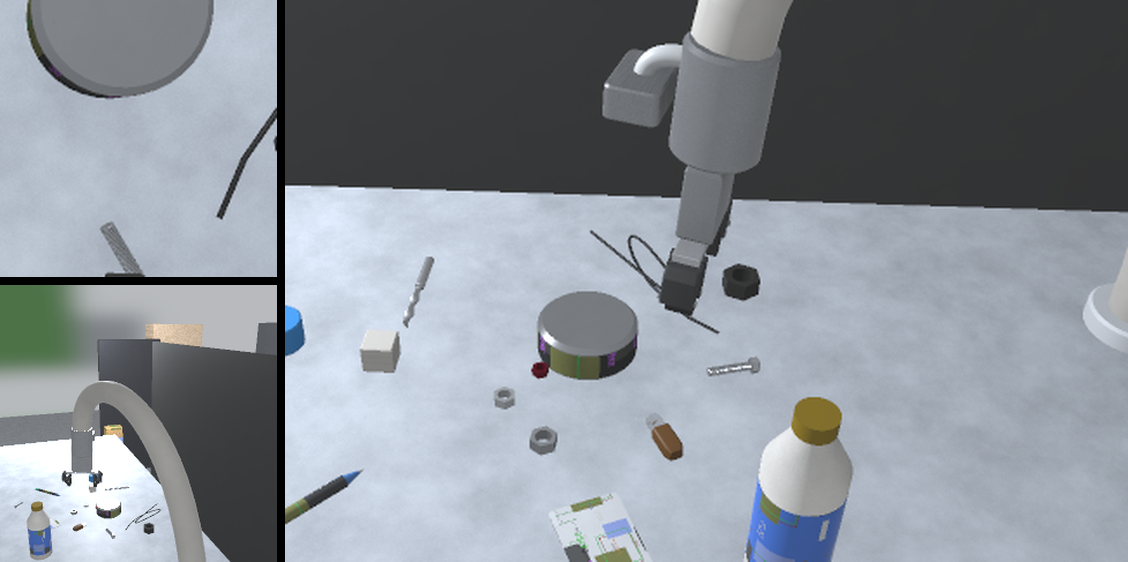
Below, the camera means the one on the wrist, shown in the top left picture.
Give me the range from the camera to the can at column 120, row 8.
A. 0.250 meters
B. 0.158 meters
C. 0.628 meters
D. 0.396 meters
A
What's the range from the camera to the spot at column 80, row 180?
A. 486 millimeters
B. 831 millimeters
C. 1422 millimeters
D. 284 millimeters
D
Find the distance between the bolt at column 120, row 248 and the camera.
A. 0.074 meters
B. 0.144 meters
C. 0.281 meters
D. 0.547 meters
C
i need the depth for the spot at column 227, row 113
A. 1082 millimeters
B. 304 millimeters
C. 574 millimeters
B
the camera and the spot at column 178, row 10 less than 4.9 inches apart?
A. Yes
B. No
B
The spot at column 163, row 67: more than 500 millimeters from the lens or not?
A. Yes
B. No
B
